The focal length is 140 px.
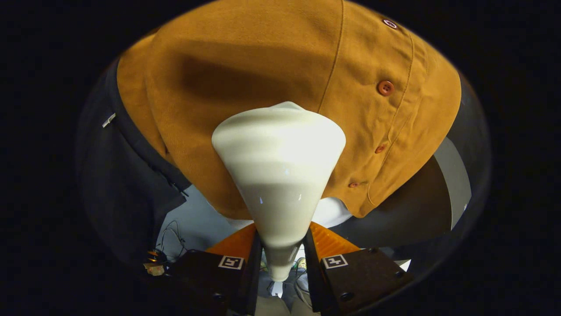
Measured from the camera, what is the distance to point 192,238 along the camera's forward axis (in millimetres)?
558

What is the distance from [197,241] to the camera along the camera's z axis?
56.0cm

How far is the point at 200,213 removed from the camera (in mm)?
631

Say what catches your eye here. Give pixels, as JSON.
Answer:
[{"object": "mustard-brown buttoned garment", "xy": [246, 70]}, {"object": "cream-white garment steamer", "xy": [278, 175]}, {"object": "black garment", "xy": [127, 175]}, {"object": "grey wall panel", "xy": [452, 175]}, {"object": "button placket", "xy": [385, 88]}]
